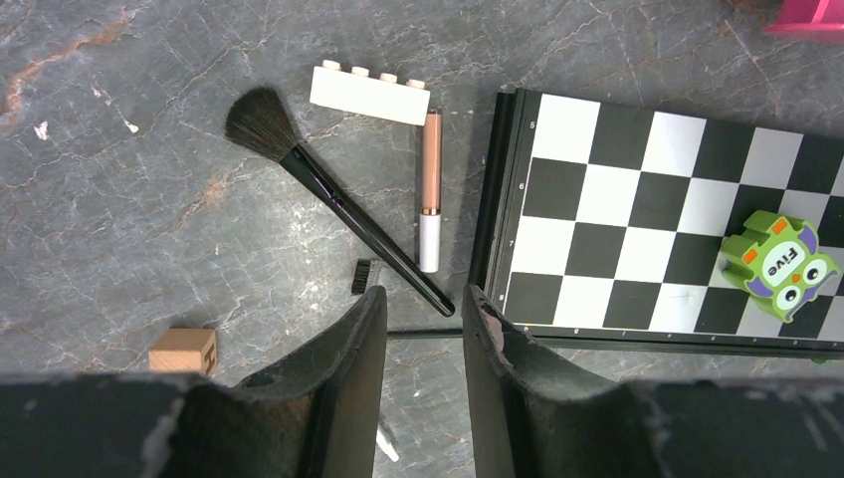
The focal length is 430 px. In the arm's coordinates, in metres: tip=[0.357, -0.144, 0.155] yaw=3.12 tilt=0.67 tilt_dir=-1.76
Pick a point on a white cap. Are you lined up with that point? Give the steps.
White cap: pixel (429, 221)
Spot straight below the gripper: (397, 220)
Error right in the picture ≈ 0.020 m
Error up in the picture ≈ 0.001 m
Picture right, in the arm's axes = (cos(yaw), sin(yaw)) = (cos(3.12), sin(3.12)) = (-1.000, 0.022)
Picture up, in the arm's axes = (-sin(yaw), cos(yaw)) = (-0.022, -1.000)
Move = error right × picture right + error up × picture up = 0.020 × (-1.000, 0.022) + 0.001 × (-0.022, -1.000) = (-0.020, -0.001) m
Goal = tip + move = (0.357, -0.144) + (-0.020, -0.001) = (0.337, -0.145) m
Distance to move = √((-0.020)² + (-0.001)²) = 0.02002 m
Lined up (within 0.02 m)? 0.02002 ≥ 0.02, so no
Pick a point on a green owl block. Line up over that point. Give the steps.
Green owl block: pixel (777, 268)
Spot straight below the gripper: (397, 220)
Error right in the picture ≈ 0.240 m
Error up in the picture ≈ -0.029 m
Picture right, in the arm's axes = (cos(yaw), sin(yaw)) = (cos(3.12), sin(3.12)) = (-1.000, 0.022)
Picture up, in the arm's axes = (-sin(yaw), cos(yaw)) = (-0.022, -1.000)
Move = error right × picture right + error up × picture up = 0.240 × (-1.000, 0.022) + (-0.029) × (-0.022, -1.000) = (-0.239, 0.034) m
Goal = tip + move = (0.357, -0.144) + (-0.239, 0.034) = (0.118, -0.110) m
Distance to move = √((-0.239)² + 0.034²) = 0.241 m
Lined up before moving (within 0.02 m)? 0.241 ≥ 0.02, so no
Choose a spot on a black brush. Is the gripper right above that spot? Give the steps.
Black brush: pixel (259, 126)
Spot straight below the gripper: (397, 220)
Error right in the picture ≈ -0.078 m
Error up in the picture ≈ 0.061 m
Picture right, in the arm's axes = (cos(yaw), sin(yaw)) = (cos(3.12), sin(3.12)) = (-1.000, 0.022)
Picture up, in the arm's axes = (-sin(yaw), cos(yaw)) = (-0.022, -1.000)
Move = error right × picture right + error up × picture up = -0.078 × (-1.000, 0.022) + 0.061 × (-0.022, -1.000) = (0.077, -0.063) m
Goal = tip + move = (0.357, -0.144) + (0.077, -0.063) = (0.434, -0.207) m
Distance to move = √(0.077² + (-0.063)²) = 0.099 m
Lined up (within 0.02 m)? 0.099 ≥ 0.02, so no
